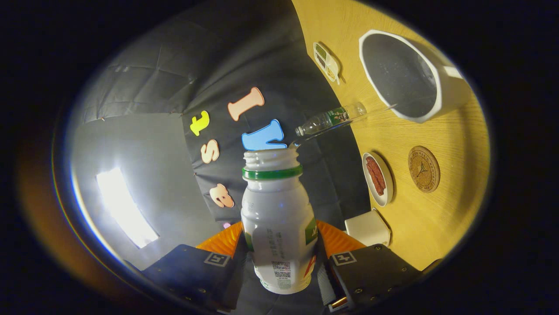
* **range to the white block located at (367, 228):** 367 millimeters.
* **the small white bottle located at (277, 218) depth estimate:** 82 millimeters.
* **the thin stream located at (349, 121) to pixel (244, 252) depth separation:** 233 millimeters.
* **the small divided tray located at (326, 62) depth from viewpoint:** 333 millimeters.
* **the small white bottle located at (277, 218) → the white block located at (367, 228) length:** 451 millimeters.
